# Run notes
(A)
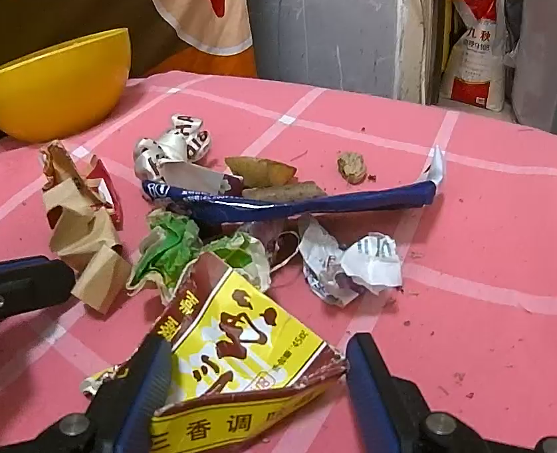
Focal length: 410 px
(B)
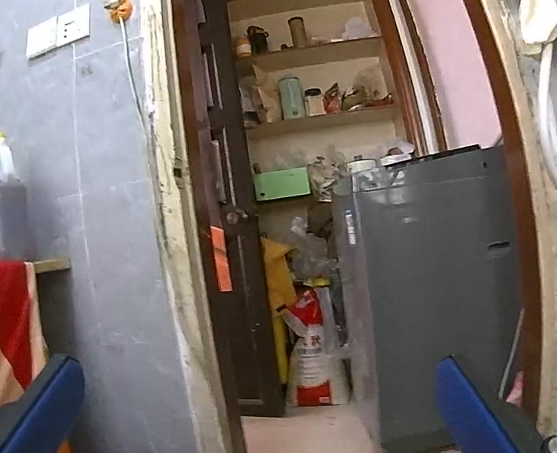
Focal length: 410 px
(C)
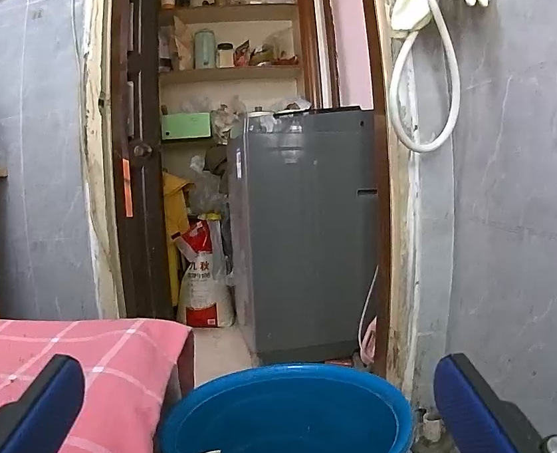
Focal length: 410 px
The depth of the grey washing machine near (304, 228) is 1.289 m.
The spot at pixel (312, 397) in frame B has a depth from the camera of 1.539 m.
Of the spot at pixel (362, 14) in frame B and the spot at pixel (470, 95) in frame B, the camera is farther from the spot at pixel (362, 14) in frame B.
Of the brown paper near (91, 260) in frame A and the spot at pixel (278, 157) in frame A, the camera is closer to the brown paper near (91, 260) in frame A.
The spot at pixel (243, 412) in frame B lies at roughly 1.519 m from the camera.
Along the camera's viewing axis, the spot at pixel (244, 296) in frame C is 1.481 m out.
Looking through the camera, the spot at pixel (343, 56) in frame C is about 1.804 m away.
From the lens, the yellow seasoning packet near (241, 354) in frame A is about 0.110 m away.
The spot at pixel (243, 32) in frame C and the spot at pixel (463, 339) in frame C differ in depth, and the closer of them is the spot at pixel (463, 339) in frame C.
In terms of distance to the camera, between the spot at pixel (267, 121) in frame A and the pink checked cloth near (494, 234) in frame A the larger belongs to the spot at pixel (267, 121) in frame A.
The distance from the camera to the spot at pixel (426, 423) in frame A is 0.073 m.
